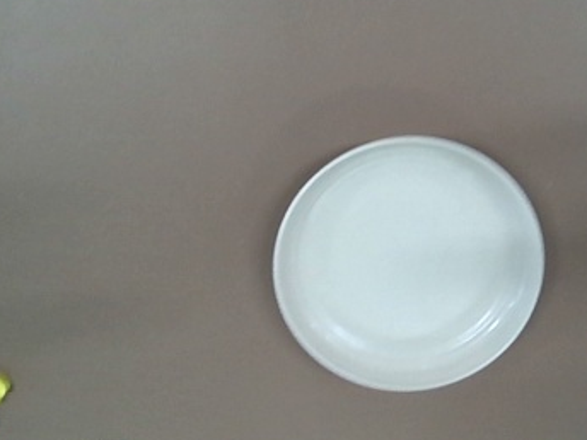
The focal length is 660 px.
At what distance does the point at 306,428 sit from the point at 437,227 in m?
0.205

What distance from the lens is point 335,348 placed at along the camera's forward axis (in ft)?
1.690

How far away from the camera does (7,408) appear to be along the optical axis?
1.881ft

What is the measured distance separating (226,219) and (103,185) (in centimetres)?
9.3

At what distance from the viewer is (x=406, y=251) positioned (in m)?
0.494

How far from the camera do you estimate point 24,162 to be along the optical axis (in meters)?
0.509

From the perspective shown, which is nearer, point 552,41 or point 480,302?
point 552,41

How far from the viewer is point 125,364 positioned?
1.806 feet

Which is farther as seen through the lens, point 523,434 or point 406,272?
point 523,434

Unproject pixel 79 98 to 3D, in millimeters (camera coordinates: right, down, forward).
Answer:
(-151, -87, 491)

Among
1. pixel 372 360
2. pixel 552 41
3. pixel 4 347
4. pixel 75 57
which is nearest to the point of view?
pixel 552 41

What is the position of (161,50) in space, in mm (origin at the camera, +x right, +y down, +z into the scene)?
(-91, -119, 475)

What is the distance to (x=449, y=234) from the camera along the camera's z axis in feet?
1.597

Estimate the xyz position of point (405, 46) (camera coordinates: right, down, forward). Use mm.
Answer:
(78, -121, 456)

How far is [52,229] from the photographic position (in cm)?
52.3

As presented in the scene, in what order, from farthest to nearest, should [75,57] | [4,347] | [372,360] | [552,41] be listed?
[4,347], [372,360], [75,57], [552,41]

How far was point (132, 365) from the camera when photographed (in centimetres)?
55.0

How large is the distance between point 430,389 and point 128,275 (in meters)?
0.257

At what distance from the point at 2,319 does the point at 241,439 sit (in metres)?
0.213

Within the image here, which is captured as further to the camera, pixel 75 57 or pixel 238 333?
pixel 238 333

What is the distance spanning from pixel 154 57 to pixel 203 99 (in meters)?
0.044

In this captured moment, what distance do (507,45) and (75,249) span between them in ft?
1.163

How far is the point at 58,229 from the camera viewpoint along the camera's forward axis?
0.522 meters
